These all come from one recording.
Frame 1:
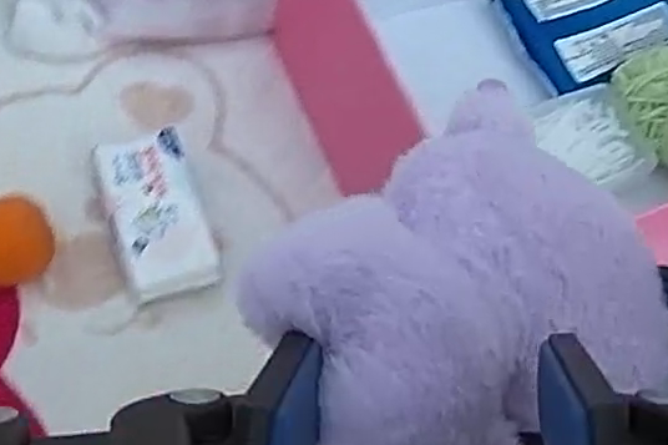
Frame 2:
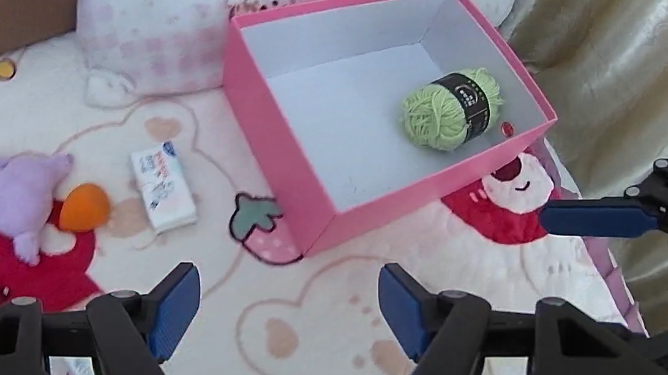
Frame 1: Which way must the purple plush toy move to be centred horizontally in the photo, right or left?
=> Left
